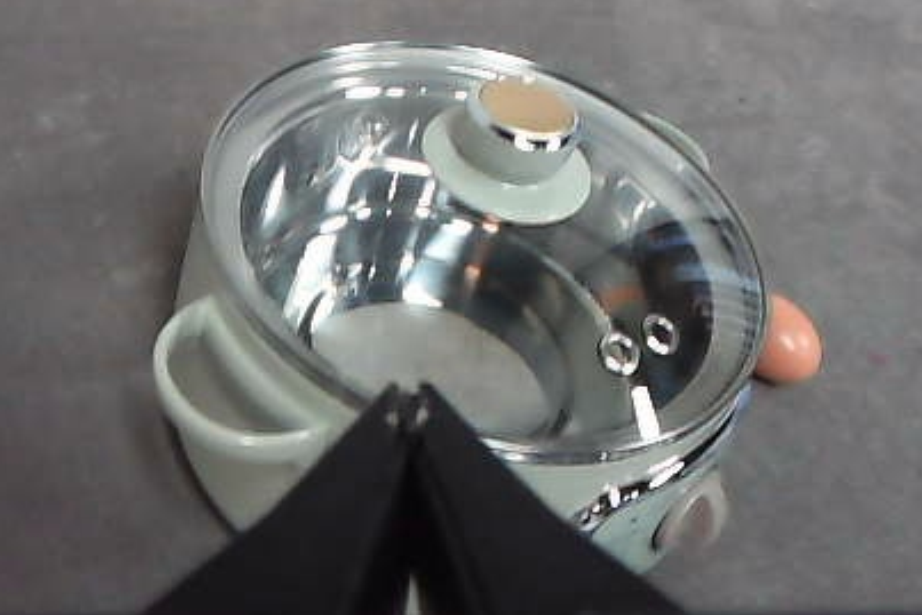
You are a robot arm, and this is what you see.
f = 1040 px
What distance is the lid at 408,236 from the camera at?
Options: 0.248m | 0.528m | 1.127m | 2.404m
0.528m
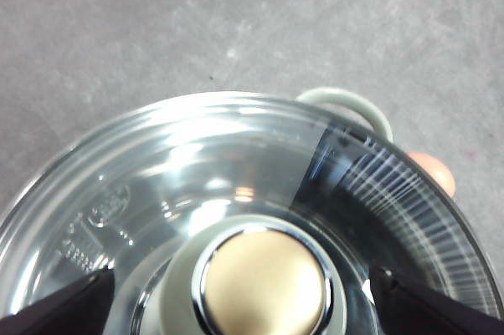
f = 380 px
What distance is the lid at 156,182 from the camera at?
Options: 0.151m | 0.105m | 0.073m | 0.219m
0.219m
